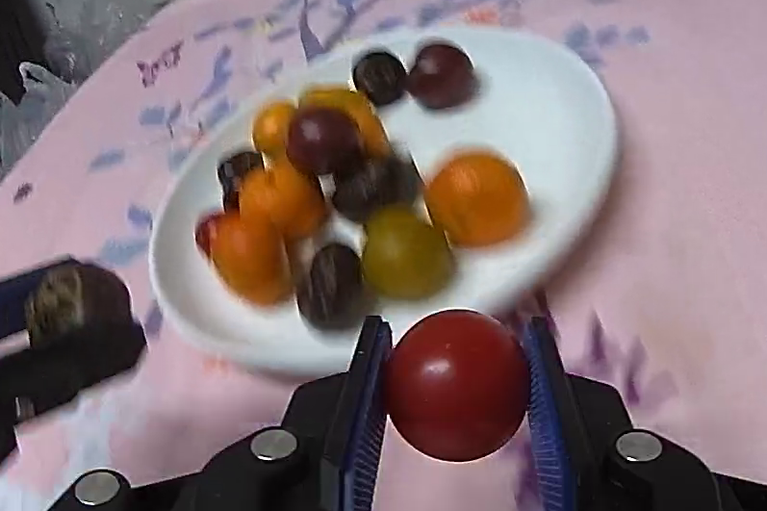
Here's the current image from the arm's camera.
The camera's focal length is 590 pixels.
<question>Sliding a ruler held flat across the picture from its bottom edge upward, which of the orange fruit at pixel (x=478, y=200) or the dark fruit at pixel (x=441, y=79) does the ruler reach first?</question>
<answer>the orange fruit</answer>
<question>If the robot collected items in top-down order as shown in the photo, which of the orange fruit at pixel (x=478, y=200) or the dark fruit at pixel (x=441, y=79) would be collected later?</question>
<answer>the orange fruit</answer>
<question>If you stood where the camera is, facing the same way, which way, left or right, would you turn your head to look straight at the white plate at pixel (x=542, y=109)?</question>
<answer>right</answer>
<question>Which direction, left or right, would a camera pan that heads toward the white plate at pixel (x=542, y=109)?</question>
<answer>right</answer>
